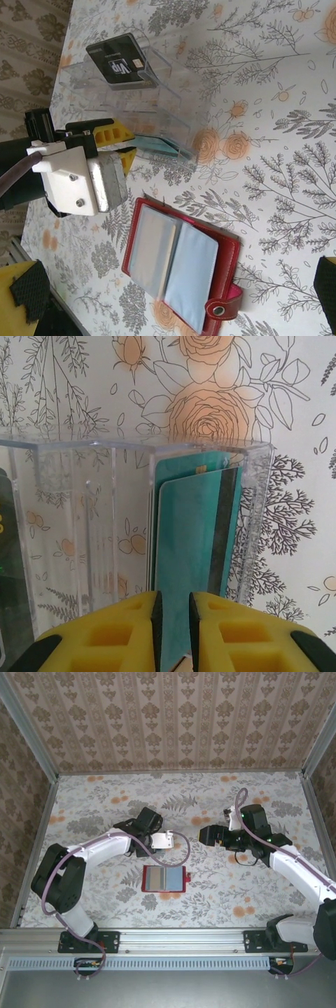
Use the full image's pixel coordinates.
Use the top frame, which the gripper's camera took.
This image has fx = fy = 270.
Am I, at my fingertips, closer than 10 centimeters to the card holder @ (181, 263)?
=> nope
